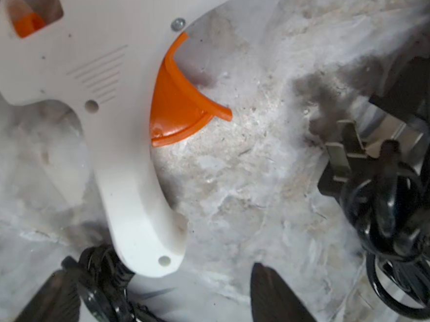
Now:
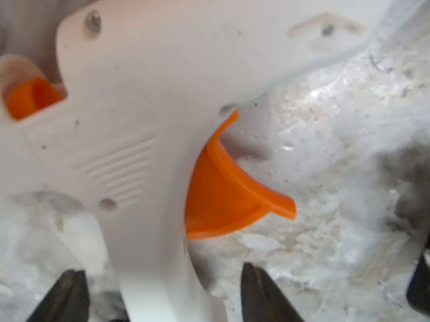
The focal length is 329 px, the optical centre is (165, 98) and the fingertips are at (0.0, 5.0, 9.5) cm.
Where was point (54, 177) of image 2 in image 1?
[50, 83]
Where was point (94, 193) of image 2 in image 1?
[81, 95]
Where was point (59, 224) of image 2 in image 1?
[45, 156]
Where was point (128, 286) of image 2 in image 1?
[105, 176]
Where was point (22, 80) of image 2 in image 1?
[21, 16]
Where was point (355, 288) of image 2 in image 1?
[287, 201]
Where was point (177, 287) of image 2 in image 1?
[147, 183]
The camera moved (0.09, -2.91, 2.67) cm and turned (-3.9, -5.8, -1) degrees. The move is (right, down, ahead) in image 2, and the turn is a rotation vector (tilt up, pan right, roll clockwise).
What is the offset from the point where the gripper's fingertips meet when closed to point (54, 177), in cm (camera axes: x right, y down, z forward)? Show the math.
Match in image 1: (50, 83)
Lens distortion: small
Without the rotation = (50, 83) rotated by (3.9, 5.8, 1) degrees = (86, 60)
Parallax in y = 60 - 177 = -117 px
Pixels from centre = 60 - 98 = -38 px
Depth = (focal length * move down - pixels from centre * move ahead) / parallax = (329 * (-2.91) - (-38) * 2.67) / (-117) = (-957.39 - (-101.46)) / (-117) = -855.93 / (-117) = 7.3 cm
Right of the camera: about -2.5 cm
Down from the camera: about 1.6 cm
Offset = (right, down, depth) - fingertips = (-2.5, 1.6, 7.3) - (0.0, 5.0, 9.5) = (-2.5, -3.4, -2.2) cm
Between the fingers? no
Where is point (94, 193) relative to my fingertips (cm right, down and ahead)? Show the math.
Match in image 1: (81, 95)
Lens distortion: small
Without the rotation = (81, 95) rotated by (3.9, 5.8, 1) degrees = (116, 72)
Parallax in y = 72 - 193 = -121 px
Pixels from centre = 72 - 98 = -26 px
Depth = (focal length * move down - pixels from centre * move ahead) / parallax = (329 * (-2.91) - (-26) * 2.67) / (-121) = (-957.39 - (-69.42)) / (-121) = -887.97 / (-121) = 7.3 cm
Right of the camera = (x - centre x) * depth / focal length = (94 - 165) * 7.3 / 329 = -1.6 cm
Down from the camera = (y - centre y) * depth / focal length = (193 - 98) * 7.3 / 329 = 2.1 cm
Offset = (right, down, depth) - fingertips = (-1.6, 2.1, 7.3) - (0.0, 5.0, 9.5) = (-1.6, -2.9, -2.2) cm
Between the fingers? no
